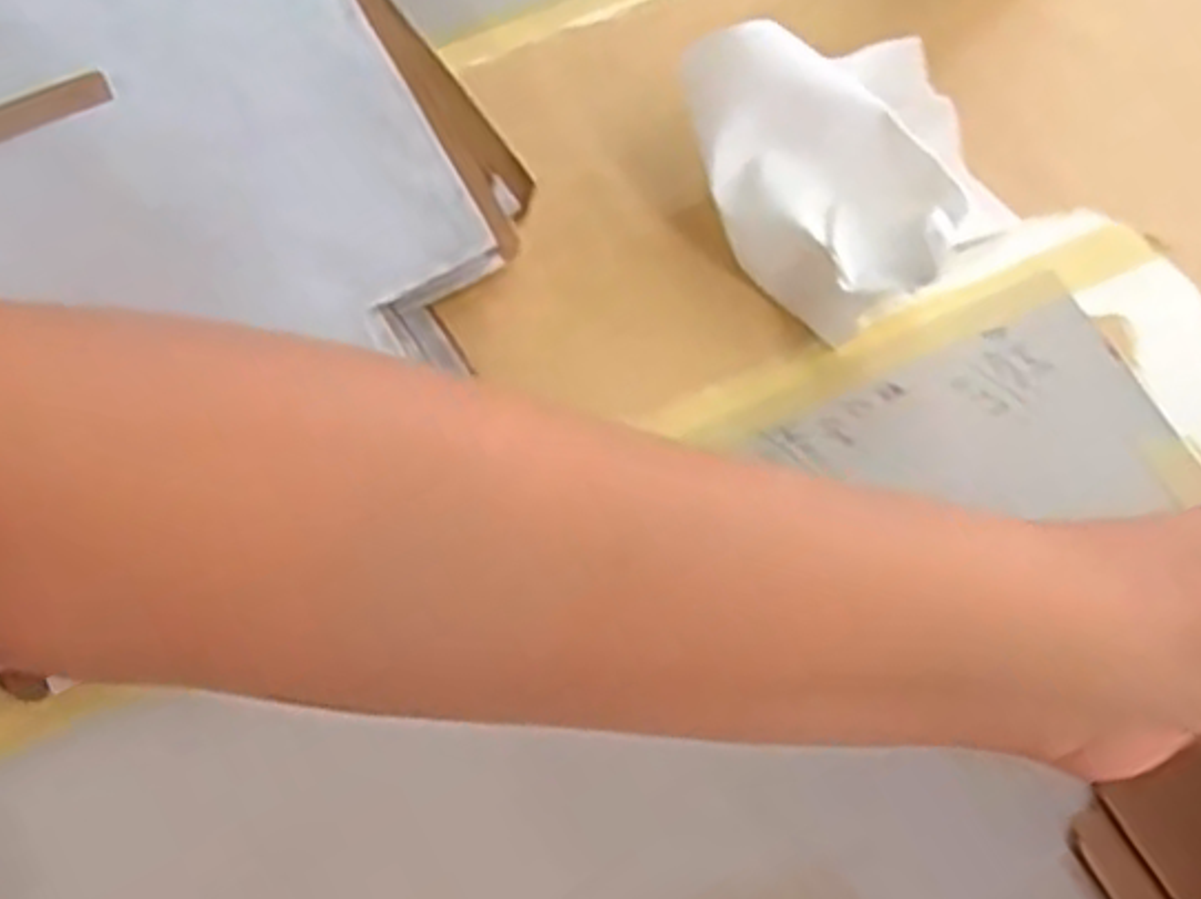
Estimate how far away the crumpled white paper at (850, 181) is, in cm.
40.7
